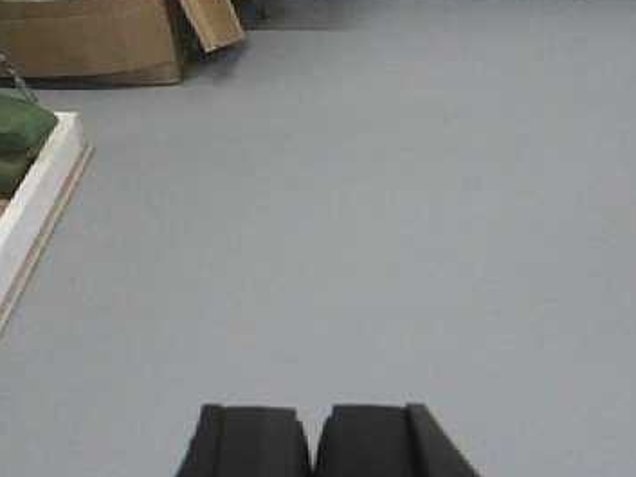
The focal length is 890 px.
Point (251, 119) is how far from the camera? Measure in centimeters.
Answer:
206.1 cm
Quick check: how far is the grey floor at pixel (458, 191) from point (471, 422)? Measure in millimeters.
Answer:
612 mm
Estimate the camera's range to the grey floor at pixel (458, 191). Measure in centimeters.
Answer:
180.0 cm
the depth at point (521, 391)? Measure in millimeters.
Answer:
1358 mm
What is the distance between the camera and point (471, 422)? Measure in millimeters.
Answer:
1311 mm
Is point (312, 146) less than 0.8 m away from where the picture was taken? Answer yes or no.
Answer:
no
